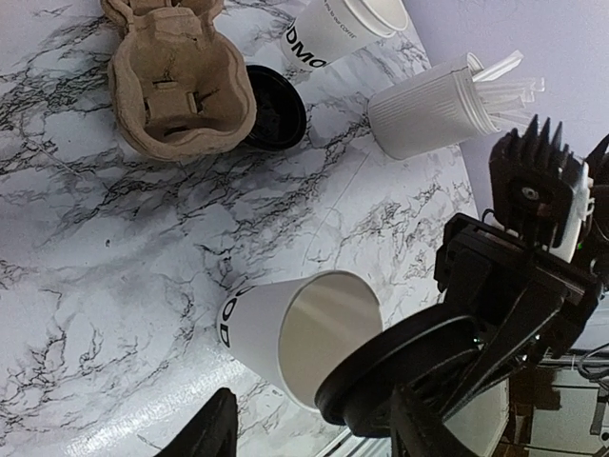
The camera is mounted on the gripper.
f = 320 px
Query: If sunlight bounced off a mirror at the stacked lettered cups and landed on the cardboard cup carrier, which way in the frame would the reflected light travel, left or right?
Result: left
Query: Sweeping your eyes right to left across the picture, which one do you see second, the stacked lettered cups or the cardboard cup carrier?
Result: the cardboard cup carrier
